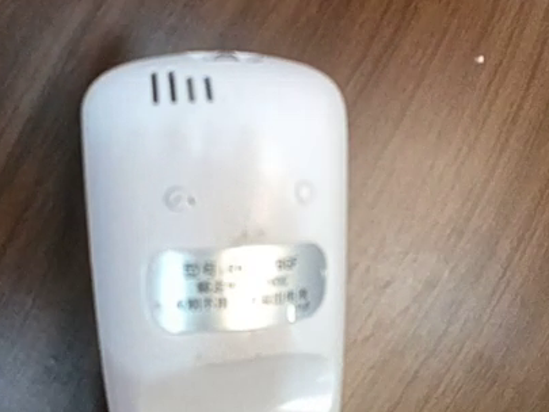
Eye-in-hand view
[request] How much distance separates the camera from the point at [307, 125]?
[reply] 7.0 centimeters
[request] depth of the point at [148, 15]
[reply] 9.5 centimeters
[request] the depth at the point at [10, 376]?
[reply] 8.7 centimeters
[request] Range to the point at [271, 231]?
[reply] 6.6 centimeters
